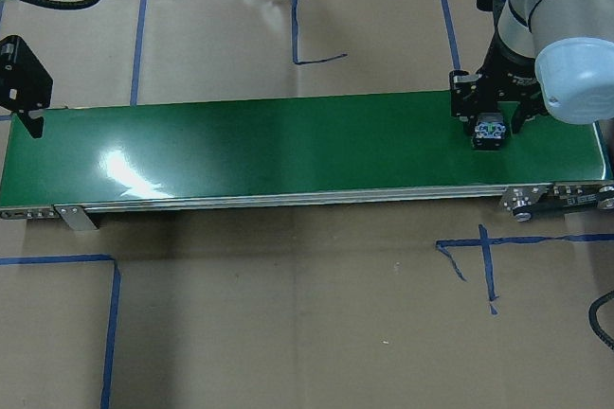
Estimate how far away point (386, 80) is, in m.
0.99
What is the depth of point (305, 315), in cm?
84.4
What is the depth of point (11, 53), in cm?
49.7
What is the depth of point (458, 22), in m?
1.03
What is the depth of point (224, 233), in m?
0.90
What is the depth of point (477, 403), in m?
0.79
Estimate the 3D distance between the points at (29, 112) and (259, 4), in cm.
60.8
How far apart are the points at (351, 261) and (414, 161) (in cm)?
15.3
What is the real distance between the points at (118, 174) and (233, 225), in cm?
16.6
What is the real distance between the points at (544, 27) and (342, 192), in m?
0.34
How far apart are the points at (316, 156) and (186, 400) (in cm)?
35.2
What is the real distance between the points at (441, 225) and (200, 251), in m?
0.33
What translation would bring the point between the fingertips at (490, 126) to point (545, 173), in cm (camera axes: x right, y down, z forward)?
6.1, 6.5, -2.6
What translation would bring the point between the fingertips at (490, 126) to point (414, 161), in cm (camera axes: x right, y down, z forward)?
-9.9, 4.6, -0.5
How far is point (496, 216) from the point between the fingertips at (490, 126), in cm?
12.1
